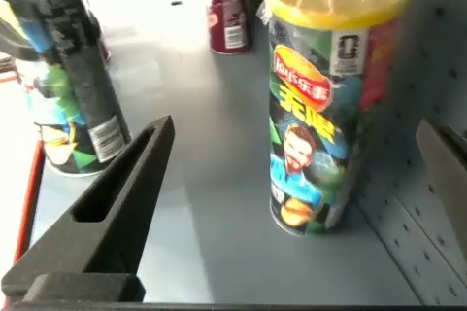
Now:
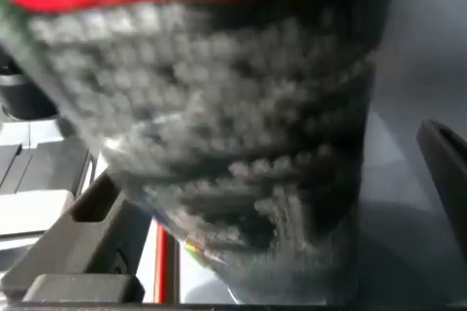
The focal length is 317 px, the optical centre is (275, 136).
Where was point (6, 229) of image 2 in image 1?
out of view
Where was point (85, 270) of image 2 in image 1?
on the gripper
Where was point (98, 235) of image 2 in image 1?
on the gripper
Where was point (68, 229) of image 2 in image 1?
on the gripper
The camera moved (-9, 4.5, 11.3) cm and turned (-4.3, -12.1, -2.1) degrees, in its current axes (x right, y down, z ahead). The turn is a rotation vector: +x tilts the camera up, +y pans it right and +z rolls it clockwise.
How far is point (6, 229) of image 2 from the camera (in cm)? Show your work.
In image 1: out of view, so can't triangulate
Depth ≈ 31.8 cm
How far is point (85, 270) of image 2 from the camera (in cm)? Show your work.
In image 1: it moves with the camera, so can't triangulate
Depth ≈ 6.3 cm
